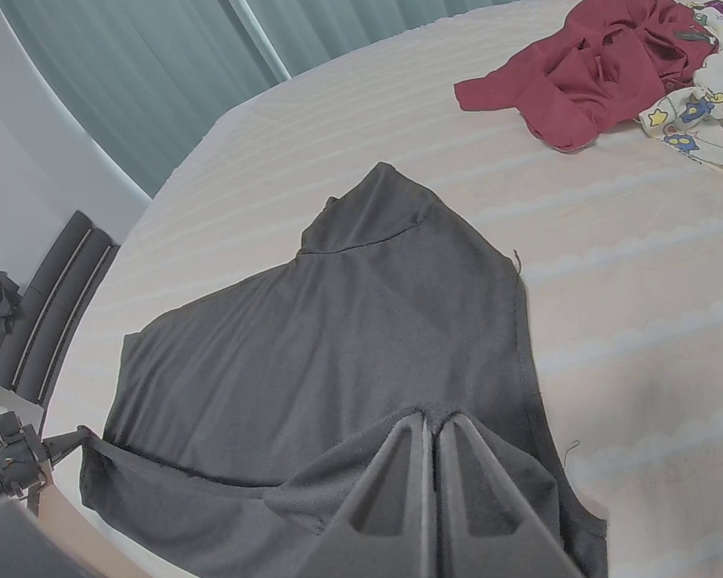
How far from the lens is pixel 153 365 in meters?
0.410

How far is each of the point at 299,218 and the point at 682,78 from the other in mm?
544

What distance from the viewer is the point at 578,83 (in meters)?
0.262

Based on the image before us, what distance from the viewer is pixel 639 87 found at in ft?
0.669

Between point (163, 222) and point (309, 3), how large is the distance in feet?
3.833

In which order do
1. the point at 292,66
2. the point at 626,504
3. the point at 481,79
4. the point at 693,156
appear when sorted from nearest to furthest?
the point at 626,504 → the point at 693,156 → the point at 481,79 → the point at 292,66

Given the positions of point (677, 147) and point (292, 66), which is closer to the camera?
point (677, 147)

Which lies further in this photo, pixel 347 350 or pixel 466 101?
pixel 466 101

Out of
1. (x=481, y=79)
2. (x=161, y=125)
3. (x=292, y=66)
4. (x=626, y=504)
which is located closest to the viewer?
(x=626, y=504)

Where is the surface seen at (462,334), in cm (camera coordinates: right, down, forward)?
(7.8, 3.7, 23.1)

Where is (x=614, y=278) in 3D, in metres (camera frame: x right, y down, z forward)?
(0.198, -0.004, 0.192)

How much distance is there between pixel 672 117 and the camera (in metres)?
0.189

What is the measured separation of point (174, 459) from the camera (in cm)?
31.0

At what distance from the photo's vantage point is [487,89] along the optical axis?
354 millimetres

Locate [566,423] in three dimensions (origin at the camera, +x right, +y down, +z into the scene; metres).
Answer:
(0.131, 0.094, 0.168)

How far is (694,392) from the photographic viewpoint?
126mm

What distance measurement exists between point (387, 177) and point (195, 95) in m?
1.833

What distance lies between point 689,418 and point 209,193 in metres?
0.882

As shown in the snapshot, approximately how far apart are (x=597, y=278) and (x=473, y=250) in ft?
0.359

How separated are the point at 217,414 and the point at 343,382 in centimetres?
15.8

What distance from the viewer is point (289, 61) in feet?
4.355

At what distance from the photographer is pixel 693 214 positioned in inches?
6.69

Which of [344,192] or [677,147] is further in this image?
[344,192]
